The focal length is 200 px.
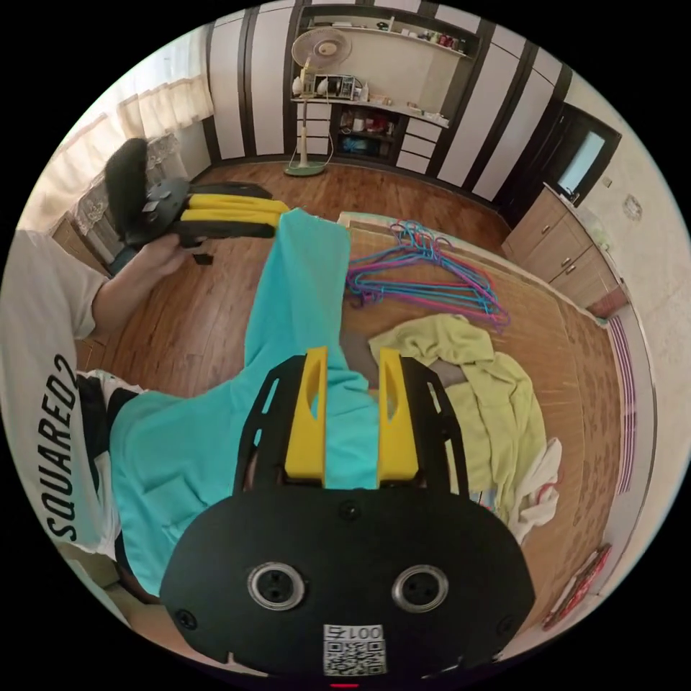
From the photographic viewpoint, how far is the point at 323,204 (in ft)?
5.262

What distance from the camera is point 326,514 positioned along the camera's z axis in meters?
0.042

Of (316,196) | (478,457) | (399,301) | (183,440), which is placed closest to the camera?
(183,440)

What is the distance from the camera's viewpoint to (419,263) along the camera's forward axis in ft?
1.893

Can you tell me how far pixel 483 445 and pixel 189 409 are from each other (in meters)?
0.654

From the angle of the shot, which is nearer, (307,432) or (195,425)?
(307,432)

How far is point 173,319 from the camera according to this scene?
1065mm

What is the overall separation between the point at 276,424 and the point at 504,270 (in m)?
1.023

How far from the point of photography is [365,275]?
0.524 metres

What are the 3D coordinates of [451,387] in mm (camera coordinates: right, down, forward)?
(250, 88, 440)

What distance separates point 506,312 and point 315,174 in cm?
253.4

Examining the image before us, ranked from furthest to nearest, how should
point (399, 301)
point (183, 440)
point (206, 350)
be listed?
1. point (206, 350)
2. point (399, 301)
3. point (183, 440)

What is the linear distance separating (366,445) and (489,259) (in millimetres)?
876

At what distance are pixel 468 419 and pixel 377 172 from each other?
2.994m

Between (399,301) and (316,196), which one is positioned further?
(316,196)

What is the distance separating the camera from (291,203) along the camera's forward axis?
157.5 cm

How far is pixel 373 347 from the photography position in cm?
45.1

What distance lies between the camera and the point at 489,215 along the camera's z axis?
6.719ft

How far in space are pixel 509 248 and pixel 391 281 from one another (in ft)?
7.459

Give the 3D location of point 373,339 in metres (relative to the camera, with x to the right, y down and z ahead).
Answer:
(0.061, -0.026, 0.459)

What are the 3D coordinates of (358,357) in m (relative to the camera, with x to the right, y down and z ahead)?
(0.024, 0.015, 0.444)

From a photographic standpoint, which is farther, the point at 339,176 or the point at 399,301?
the point at 339,176

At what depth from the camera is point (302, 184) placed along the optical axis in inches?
68.29
